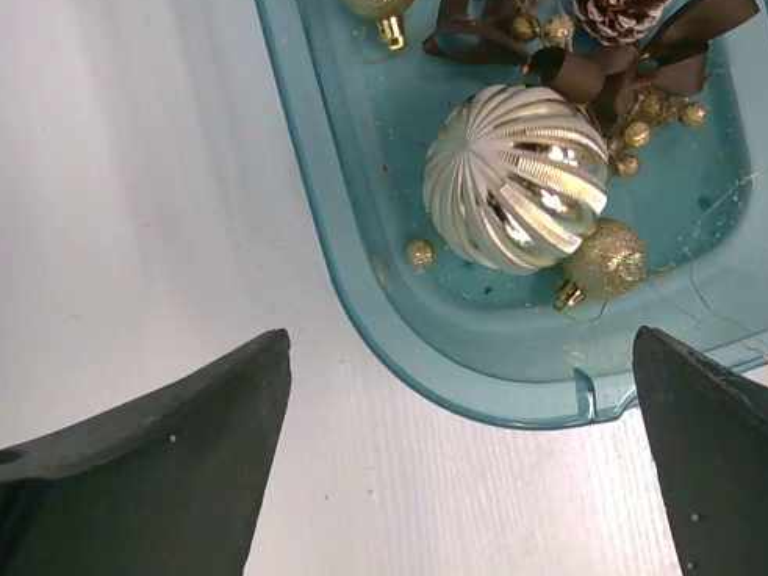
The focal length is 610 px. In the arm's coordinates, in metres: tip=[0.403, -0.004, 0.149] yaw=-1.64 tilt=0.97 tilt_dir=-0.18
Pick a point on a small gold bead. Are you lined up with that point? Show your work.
Small gold bead: at (693, 111)
Where the gripper would land if lowered vertically: (435, 335)
Gap right in the image ≈ 0.131 m
Gap up in the image ≈ 0.103 m
Image right, in the arm's axes = (cos(yaw), sin(yaw)) = (cos(-1.64), sin(-1.64)) = (-0.069, -0.998)
Image up, in the arm's axes = (-sin(yaw), cos(yaw)) = (0.998, -0.069)
Move = gap right × image right + gap up × image up = 0.131 × (-0.069, -0.998) + 0.103 × (0.998, -0.069) = (0.094, -0.138) m
Goal = tip + move = (0.403, -0.004) + (0.094, -0.138) = (0.497, -0.142) m
Distance to move = √(0.094² + (-0.138)²) = 0.167 m
Lined up (within 0.02 m)? 0.167 ≥ 0.02, so no
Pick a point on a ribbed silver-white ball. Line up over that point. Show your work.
Ribbed silver-white ball: at (516, 171)
Where the gripper would land if lowered vertically: (435, 335)
Gap right in the image ≈ 0.032 m
Gap up in the image ≈ 0.059 m
Image right, in the arm's axes = (cos(yaw), sin(yaw)) = (cos(-1.64), sin(-1.64)) = (-0.069, -0.998)
Image up, in the arm's axes = (-sin(yaw), cos(yaw)) = (0.998, -0.069)
Move = gap right × image right + gap up × image up = 0.032 × (-0.069, -0.998) + 0.059 × (0.998, -0.069) = (0.057, -0.036) m
Goal = tip + move = (0.403, -0.004) + (0.057, -0.036) = (0.460, -0.040) m
Distance to move = √(0.057² + (-0.036)²) = 0.067 m
Lined up to begin with (within 0.02 m)? 0.067 ≥ 0.02, so no
